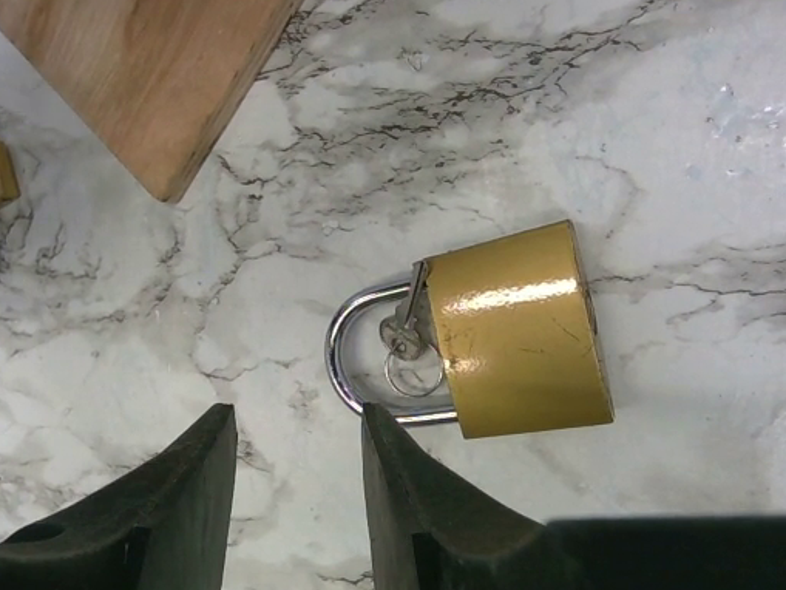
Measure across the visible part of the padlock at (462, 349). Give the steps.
Real size ≈ 6.5 cm
Opposite edges: (439, 255), (484, 436)
Size in pixels = √((484 - 439)² + (436 - 255)²) = 187 px
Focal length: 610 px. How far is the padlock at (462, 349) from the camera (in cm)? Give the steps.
Depth = focal length × real size / size in pixels = 610 × 6.5 / 187 = 21.2 cm
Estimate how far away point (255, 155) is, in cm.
25.3
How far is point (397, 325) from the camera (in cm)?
22.9
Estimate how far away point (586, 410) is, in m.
0.192
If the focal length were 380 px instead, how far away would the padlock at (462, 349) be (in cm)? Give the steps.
Depth = focal length × real size / size in pixels = 380 × 6.5 / 187 = 13.2 cm
